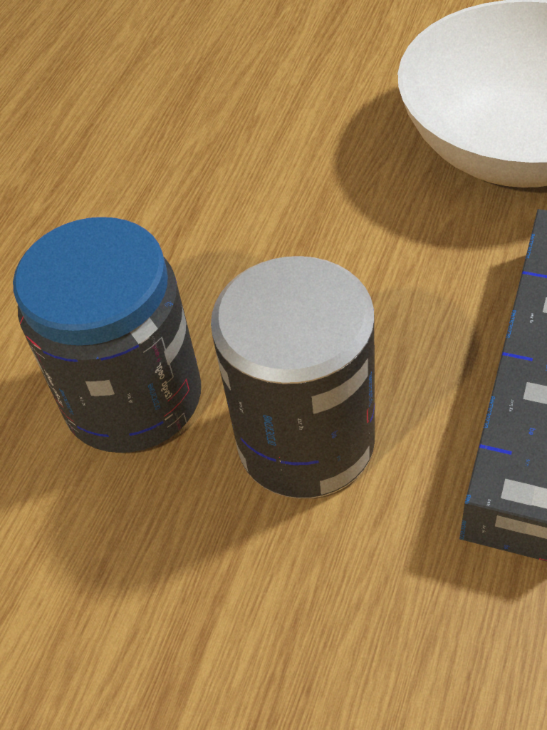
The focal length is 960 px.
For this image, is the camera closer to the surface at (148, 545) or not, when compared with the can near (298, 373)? No
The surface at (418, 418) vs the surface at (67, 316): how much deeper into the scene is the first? 0.079 m
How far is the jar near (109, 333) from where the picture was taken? 0.445 m
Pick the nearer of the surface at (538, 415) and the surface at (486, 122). The surface at (538, 415)
